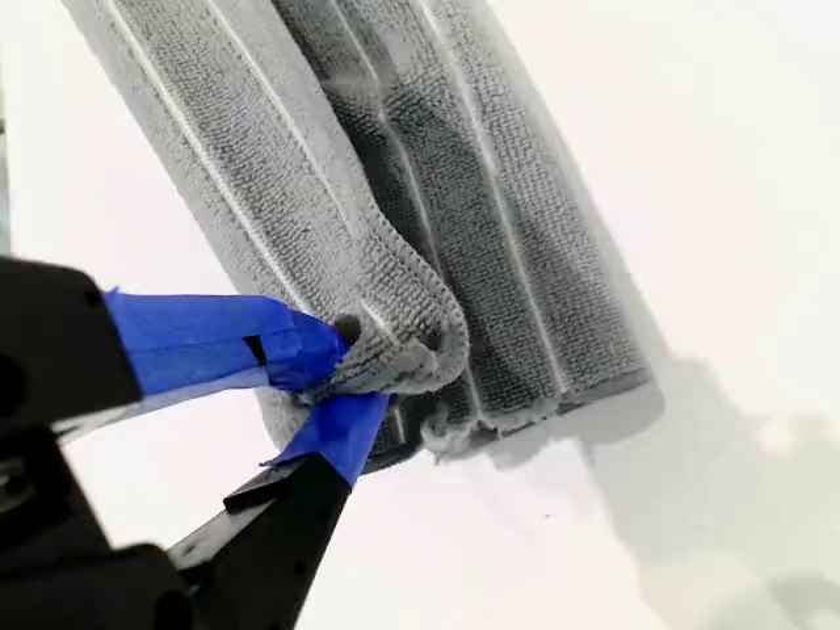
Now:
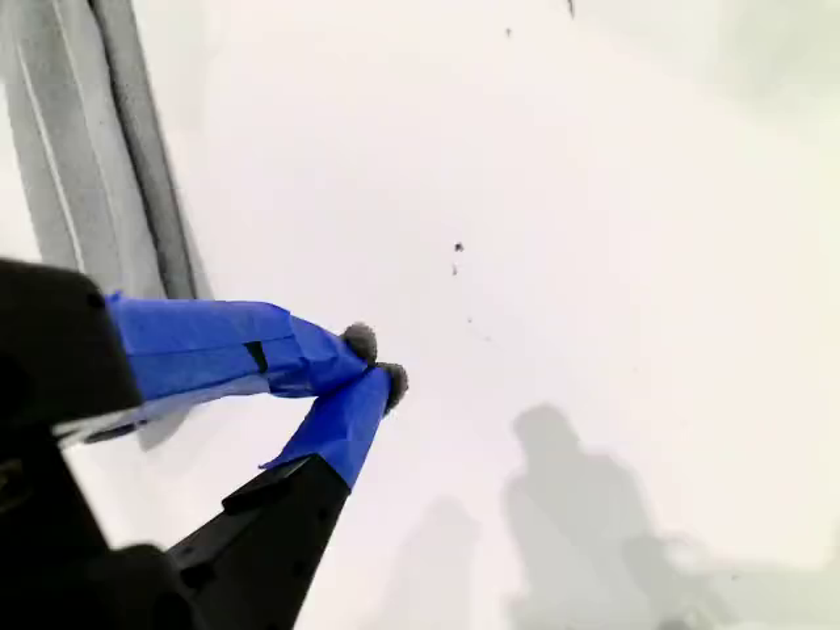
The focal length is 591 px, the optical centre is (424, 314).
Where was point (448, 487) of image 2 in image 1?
out of view
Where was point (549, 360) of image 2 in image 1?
out of view
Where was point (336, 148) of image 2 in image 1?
out of view
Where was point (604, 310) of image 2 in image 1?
out of view
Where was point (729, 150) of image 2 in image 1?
out of view
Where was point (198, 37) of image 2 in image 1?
out of view
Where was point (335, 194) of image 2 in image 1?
out of view
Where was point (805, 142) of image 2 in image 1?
out of view
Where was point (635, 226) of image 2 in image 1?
out of view
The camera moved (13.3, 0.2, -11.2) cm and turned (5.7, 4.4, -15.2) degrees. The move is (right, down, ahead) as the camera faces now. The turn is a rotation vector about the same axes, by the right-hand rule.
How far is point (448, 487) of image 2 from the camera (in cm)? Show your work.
Same point in image 1: out of view, so can't triangulate
Estimated depth ≈ 23.3 cm
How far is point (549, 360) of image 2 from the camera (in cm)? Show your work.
Same point in image 1: out of view, so can't triangulate
Estimated depth ≈ 21.1 cm
